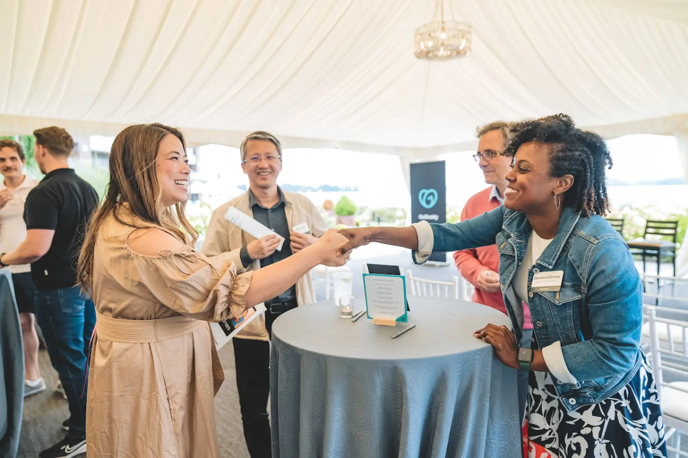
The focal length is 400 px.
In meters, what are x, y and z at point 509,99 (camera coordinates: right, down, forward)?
(2.53, -1.97, 6.16)

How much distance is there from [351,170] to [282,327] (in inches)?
366

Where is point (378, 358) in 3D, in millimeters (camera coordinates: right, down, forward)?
(103, 392, 1225)

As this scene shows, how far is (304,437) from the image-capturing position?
1331mm

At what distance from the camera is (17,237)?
3346mm

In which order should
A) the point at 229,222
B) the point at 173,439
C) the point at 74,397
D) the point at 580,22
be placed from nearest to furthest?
the point at 173,439 → the point at 229,222 → the point at 74,397 → the point at 580,22

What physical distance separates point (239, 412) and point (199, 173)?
492cm

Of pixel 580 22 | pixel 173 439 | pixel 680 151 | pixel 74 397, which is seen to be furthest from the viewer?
pixel 680 151

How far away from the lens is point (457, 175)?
9.63m

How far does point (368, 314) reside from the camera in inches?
63.4

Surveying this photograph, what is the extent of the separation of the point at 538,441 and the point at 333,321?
2.70 ft

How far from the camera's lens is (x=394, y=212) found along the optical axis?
38.2 feet

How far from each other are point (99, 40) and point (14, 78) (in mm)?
1073

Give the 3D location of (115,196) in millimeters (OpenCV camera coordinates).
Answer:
(-739, -107, 1308)

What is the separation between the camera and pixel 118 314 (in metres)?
1.27

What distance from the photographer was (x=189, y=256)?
118 centimetres

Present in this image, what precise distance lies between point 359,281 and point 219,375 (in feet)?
18.2

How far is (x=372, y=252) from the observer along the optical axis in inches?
430

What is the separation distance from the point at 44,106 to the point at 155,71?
1.42 metres

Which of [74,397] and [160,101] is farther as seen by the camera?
[160,101]

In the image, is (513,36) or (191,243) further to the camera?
(513,36)

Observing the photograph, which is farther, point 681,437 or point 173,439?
point 681,437

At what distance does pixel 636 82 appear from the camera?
500 cm
